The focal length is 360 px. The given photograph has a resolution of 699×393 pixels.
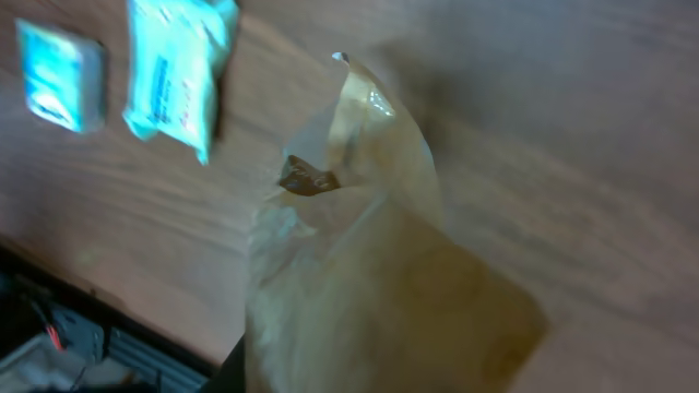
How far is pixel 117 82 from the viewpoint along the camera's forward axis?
301 mm

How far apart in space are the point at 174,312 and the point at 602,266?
41.5 centimetres

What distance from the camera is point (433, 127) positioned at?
24.6cm

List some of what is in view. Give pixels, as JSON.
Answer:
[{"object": "tan packet", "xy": [371, 272]}]

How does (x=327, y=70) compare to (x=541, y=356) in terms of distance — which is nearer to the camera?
(x=327, y=70)

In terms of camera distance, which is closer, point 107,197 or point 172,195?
point 172,195

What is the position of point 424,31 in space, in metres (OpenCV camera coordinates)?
(0.050, -0.104, 0.224)

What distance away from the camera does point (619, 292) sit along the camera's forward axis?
10.00 inches

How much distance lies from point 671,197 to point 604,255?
5.4 cm

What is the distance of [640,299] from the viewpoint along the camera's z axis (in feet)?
0.827

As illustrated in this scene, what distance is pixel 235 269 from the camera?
13.70 inches

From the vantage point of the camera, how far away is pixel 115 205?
0.360 metres

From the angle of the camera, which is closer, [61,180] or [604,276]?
[604,276]

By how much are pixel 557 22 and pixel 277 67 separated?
7.16 inches

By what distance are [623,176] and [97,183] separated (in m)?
0.449

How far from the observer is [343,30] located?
0.237 m

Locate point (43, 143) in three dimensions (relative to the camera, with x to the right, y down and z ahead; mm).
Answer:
(-306, -52, 354)

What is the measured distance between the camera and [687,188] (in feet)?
0.717
